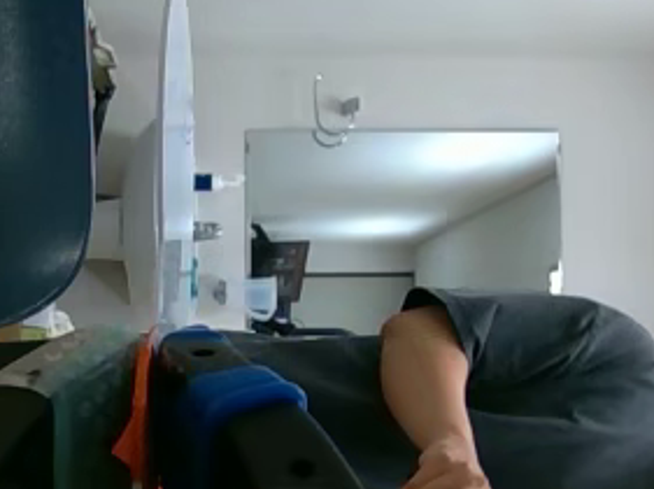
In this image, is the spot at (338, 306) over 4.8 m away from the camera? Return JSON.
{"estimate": false}
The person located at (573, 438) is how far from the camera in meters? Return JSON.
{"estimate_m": 1.09}
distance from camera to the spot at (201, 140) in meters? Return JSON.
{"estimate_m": 2.85}
